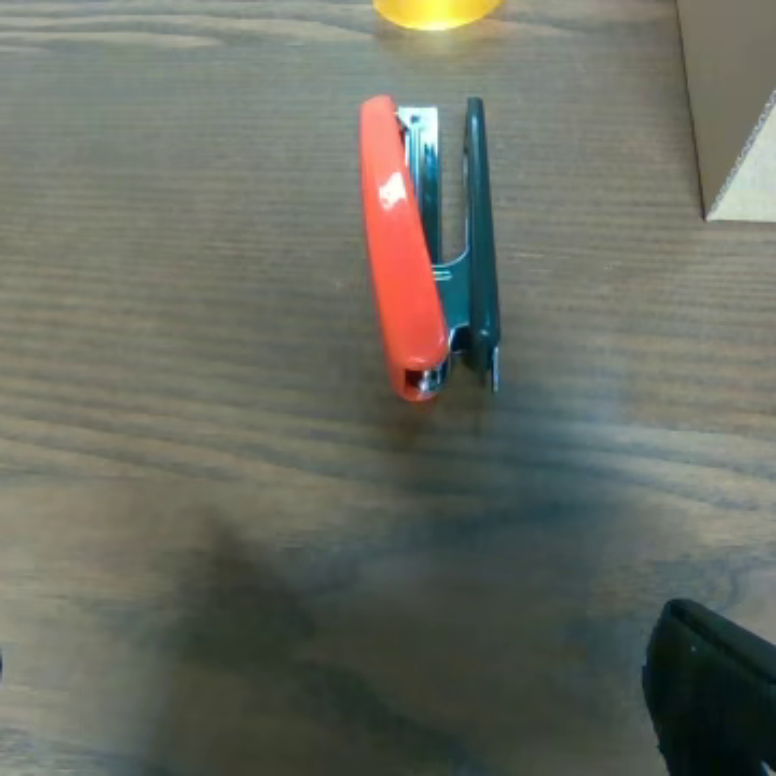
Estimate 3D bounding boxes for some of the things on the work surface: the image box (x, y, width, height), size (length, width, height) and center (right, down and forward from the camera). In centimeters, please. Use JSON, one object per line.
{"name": "red stapler", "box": [360, 95, 140, 306], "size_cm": [10.0, 3.8, 2.5], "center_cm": [1.3, -4.4, 20.8]}

